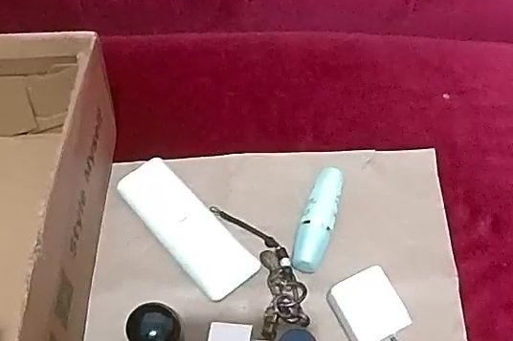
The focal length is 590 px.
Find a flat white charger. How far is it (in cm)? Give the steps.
Pixel: (367, 308)
Opposite edges: (345, 332), (401, 300)
Size in pixels = sqrt((401 - 345)**2 + (332 - 300)**2) = 64 px
True size ~ 4.6 cm
Distance from the camera = focal length * true size / size in pixels = 590 * 4.6 / 64 = 42.4 cm
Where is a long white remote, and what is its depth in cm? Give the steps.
Pixel: (187, 228)
Opposite edges: (161, 247), (206, 205)
Size in pixels = sqrt((206 - 161)**2 + (247 - 205)**2) = 62 px
True size ~ 4.7 cm
Distance from the camera = focal length * true size / size in pixels = 590 * 4.7 / 62 = 44.7 cm
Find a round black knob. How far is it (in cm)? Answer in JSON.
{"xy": [153, 331], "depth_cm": 38.0}
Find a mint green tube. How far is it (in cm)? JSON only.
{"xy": [319, 219], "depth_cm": 44.7}
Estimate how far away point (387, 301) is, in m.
0.41
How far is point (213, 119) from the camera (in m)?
0.54
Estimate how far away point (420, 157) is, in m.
0.50
